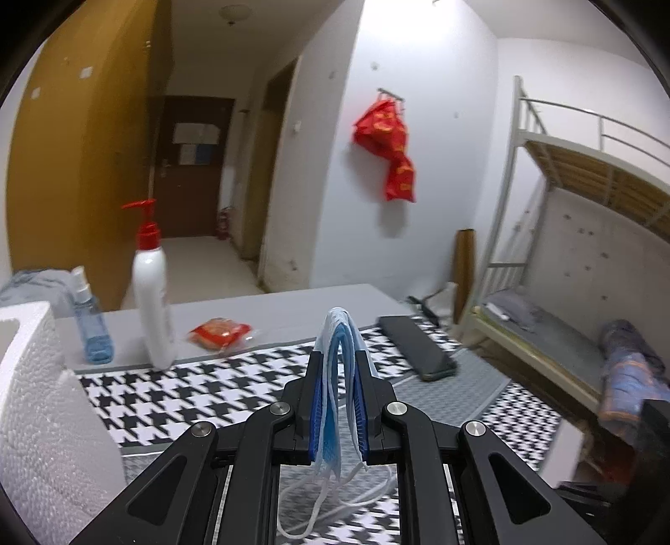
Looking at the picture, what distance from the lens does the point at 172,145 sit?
251.2 centimetres

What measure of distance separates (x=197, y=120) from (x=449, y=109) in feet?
10.130

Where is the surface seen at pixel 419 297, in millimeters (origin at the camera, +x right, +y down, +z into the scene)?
(695, 45, 2102)

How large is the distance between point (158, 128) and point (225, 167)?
47.23 inches

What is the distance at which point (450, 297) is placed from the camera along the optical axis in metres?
2.046

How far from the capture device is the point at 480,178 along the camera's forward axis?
1926mm

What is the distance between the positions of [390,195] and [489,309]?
0.876 metres

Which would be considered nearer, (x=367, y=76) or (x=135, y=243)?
(x=367, y=76)

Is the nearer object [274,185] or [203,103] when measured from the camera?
[274,185]

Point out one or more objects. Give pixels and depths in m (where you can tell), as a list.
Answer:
- bunk bed [569, 347]
- white pump bottle [153, 289]: 0.223 m
- red packet [220, 331]: 0.323 m
- white foam box [29, 398]
- houndstooth mat [189, 394]: 0.241 m
- blue spray bottle [94, 323]

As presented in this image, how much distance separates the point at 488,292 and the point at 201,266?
2590mm

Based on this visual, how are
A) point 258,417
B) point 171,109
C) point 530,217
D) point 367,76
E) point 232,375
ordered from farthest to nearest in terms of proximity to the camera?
point 171,109 → point 530,217 → point 367,76 → point 232,375 → point 258,417

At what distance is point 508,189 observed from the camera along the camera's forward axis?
1.024m

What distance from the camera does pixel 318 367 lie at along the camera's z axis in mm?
99

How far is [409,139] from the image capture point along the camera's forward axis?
1368 mm

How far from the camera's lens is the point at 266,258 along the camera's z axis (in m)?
2.062

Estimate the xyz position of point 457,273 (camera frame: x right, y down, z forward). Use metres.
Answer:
(1.087, -0.171, 2.148)

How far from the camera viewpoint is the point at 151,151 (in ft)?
7.467
